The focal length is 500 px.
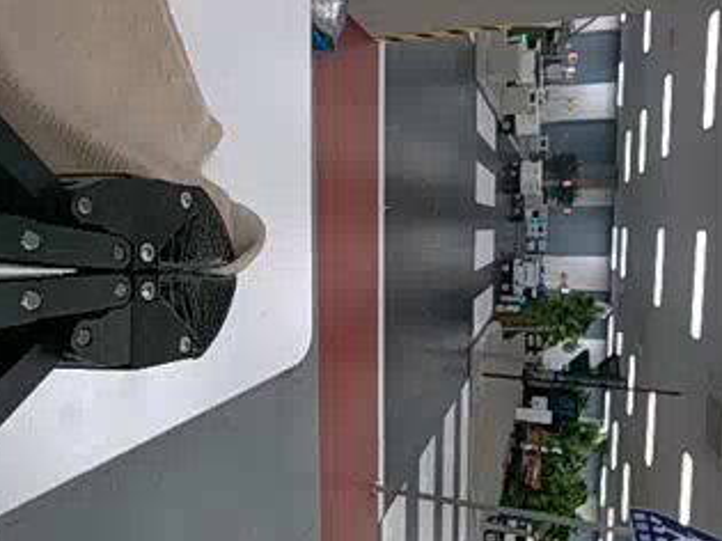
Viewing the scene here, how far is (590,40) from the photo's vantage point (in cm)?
1199.7

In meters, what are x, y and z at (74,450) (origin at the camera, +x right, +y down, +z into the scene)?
(-0.183, 0.116, 0.334)

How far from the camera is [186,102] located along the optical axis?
0.39m

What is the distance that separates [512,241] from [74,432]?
1146.1cm

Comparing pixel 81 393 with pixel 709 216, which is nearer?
pixel 81 393

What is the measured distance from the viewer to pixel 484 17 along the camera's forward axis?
2.56m

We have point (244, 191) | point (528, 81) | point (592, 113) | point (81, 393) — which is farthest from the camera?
point (592, 113)

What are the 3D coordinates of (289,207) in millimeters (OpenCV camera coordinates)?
(-78, -71, 568)

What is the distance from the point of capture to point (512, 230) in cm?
1109.5

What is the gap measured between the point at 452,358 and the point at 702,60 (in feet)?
15.81

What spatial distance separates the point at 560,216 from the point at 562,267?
4.814 feet

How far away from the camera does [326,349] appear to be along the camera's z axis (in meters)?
2.63

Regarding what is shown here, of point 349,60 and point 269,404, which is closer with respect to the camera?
point 269,404

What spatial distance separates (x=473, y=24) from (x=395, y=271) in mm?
1704

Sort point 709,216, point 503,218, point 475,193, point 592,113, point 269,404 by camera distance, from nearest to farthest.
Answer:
point 269,404, point 709,216, point 475,193, point 503,218, point 592,113

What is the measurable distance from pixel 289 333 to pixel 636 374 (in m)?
10.61

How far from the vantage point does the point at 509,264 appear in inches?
409.22

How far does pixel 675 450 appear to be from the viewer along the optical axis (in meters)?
6.31

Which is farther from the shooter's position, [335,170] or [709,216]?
[709,216]

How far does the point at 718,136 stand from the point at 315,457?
5.40 m

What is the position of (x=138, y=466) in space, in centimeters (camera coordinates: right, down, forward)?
(-63.4, 56.4, 148.0)

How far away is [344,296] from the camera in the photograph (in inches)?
110.63

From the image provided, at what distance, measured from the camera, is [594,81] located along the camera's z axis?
1219.4 cm
